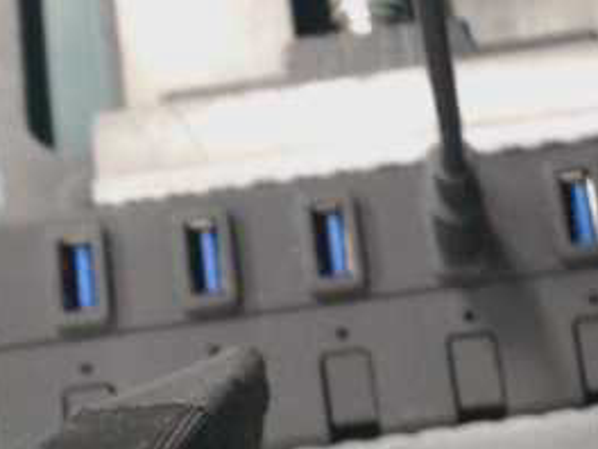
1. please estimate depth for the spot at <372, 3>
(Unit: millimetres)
268 millimetres
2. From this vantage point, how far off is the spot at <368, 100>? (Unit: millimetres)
250 millimetres
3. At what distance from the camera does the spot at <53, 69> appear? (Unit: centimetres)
32.2 centimetres
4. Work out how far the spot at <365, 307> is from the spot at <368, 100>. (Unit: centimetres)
3.6 centimetres
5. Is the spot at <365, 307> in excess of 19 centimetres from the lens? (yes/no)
Yes
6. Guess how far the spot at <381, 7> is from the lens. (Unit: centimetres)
26.8 centimetres
